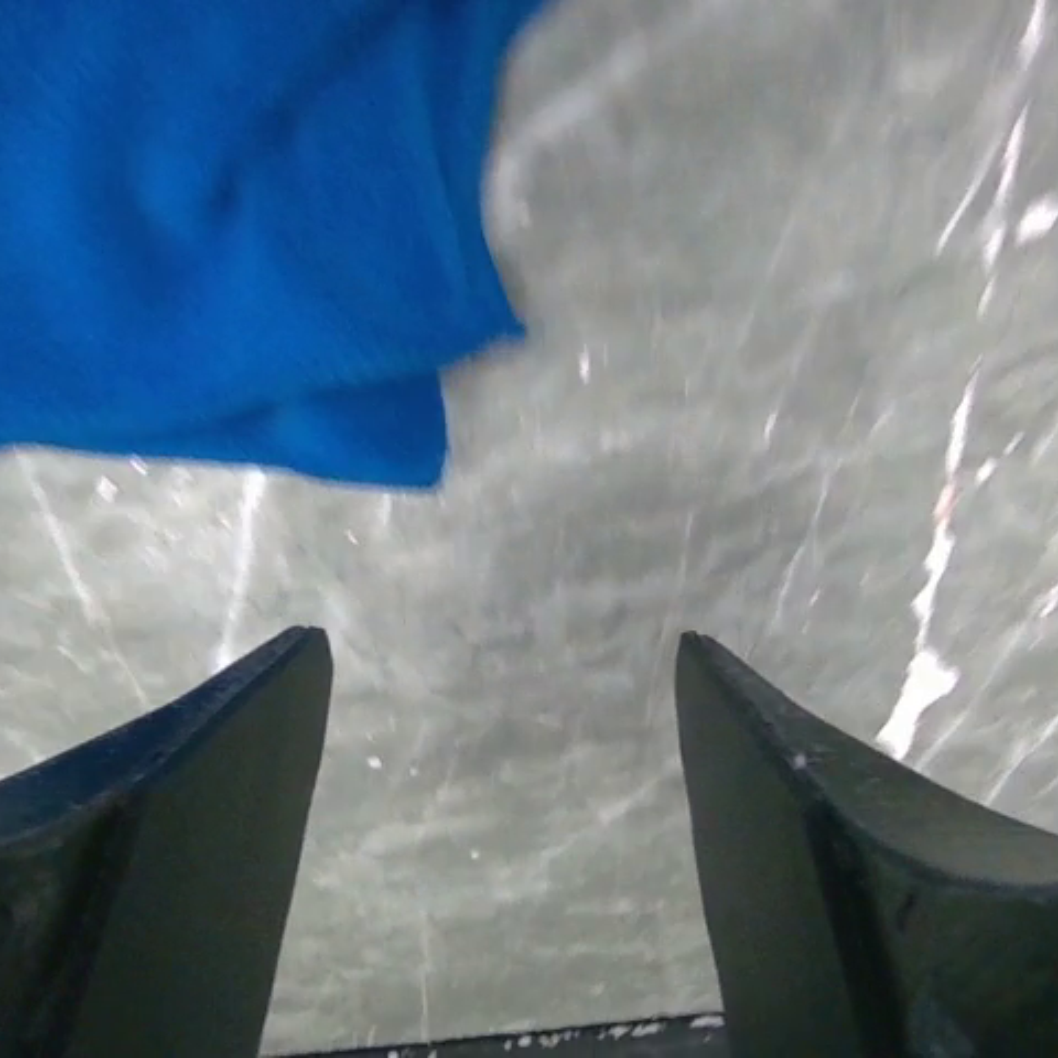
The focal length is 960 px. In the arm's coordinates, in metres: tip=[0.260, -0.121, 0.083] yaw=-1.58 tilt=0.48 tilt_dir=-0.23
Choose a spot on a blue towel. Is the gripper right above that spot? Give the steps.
Blue towel: pixel (135, 192)
Spot straight below the gripper: (476, 468)
Offset right in the image ≈ -0.064 m
Offset up in the image ≈ 0.062 m
Image right, in the arm's axes = (cos(yaw), sin(yaw)) = (cos(-1.58), sin(-1.58)) = (-0.009, -1.000)
Image up, in the arm's axes = (-sin(yaw), cos(yaw)) = (1.000, -0.009)
Move = offset right × image right + offset up × image up = -0.064 × (-0.009, -1.000) + 0.062 × (1.000, -0.009) = (0.063, 0.063) m
New position = tip + move = (0.260, -0.121) + (0.063, 0.063) = (0.323, -0.058) m
Distance to move = √(0.063² + 0.063²) = 0.089 m
Lined up (within 0.02 m)? 0.089 ≥ 0.02, so no
